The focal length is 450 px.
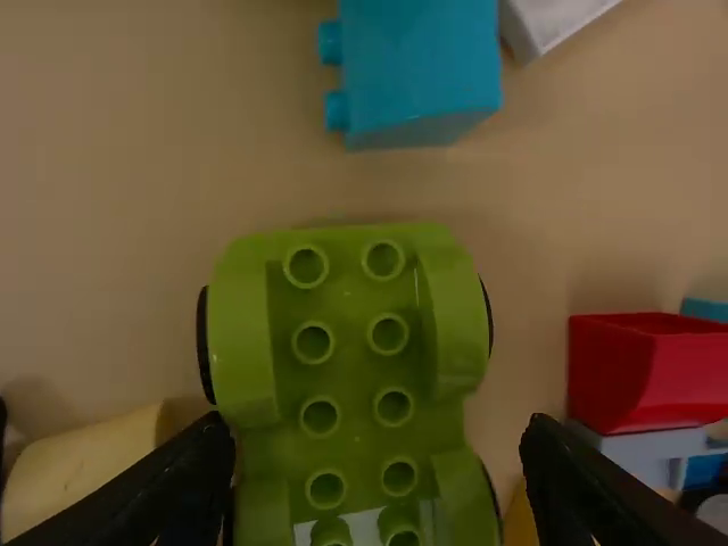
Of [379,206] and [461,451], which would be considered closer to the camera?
[461,451]

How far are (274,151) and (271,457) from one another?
0.073 meters

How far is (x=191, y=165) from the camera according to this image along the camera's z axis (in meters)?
0.110

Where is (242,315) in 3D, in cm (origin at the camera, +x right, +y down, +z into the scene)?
(-2.3, 0.7, 7.9)

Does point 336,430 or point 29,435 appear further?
point 29,435

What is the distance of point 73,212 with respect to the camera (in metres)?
0.107

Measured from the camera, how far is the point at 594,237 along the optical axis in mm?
129

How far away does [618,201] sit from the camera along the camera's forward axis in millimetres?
130

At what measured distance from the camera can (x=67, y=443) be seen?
10.0 centimetres

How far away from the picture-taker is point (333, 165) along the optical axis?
0.116 m

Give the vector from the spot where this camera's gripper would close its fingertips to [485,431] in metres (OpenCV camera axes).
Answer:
(0.032, 0.010, 0.033)

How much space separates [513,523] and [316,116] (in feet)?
0.406

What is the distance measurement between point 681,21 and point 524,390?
118 millimetres

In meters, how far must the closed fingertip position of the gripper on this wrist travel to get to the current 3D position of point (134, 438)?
0.054

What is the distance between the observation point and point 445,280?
8.6 cm

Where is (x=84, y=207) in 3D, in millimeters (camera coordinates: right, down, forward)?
(-70, -17, 107)

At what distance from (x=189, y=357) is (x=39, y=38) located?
83 millimetres

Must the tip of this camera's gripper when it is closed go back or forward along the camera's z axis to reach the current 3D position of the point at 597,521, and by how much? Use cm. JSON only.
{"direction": "back", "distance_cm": 3.0}

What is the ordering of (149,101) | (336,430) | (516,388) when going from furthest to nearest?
(516,388) → (149,101) → (336,430)

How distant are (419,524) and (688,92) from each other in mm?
142

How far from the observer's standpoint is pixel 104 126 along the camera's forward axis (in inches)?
4.20

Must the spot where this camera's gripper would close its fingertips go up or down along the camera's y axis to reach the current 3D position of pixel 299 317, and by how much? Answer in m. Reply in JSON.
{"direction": "up", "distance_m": 0.027}

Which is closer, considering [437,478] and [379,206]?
[437,478]

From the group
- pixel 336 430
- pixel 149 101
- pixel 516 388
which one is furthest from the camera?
pixel 516 388

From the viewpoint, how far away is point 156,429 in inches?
3.97

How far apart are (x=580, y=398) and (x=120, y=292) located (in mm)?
126

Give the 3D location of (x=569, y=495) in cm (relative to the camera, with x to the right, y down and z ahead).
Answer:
(3.3, 3.7, 7.4)
